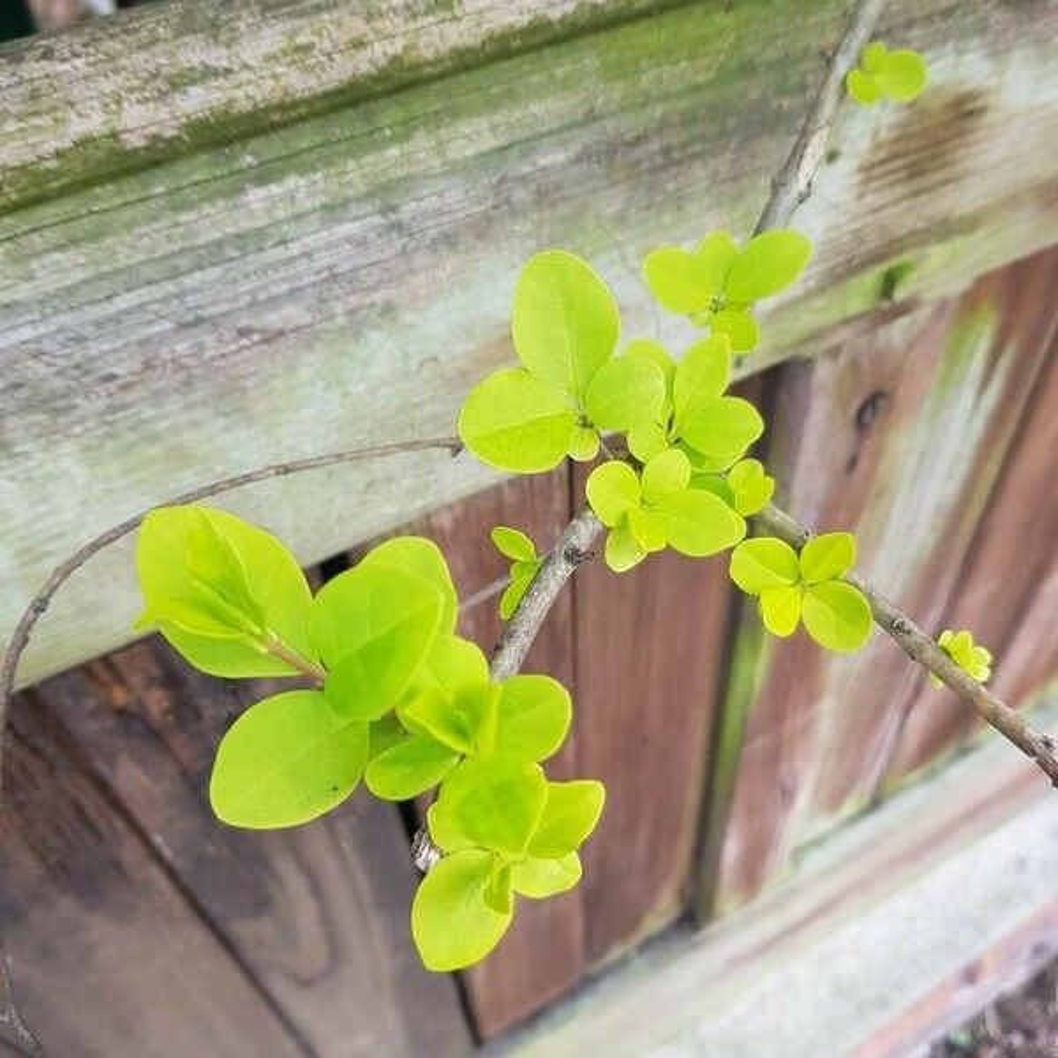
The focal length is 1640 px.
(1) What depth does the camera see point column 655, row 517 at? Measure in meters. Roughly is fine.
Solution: approx. 0.34 meters
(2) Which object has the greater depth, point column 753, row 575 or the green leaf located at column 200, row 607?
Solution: point column 753, row 575
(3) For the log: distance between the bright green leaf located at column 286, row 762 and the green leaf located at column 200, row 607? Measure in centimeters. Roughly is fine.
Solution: approx. 3 centimeters
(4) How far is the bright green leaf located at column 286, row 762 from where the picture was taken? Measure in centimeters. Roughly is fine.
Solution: approx. 28 centimeters
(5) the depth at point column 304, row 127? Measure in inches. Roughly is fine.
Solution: approx. 14 inches
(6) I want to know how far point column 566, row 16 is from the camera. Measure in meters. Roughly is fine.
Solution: approx. 0.38 meters
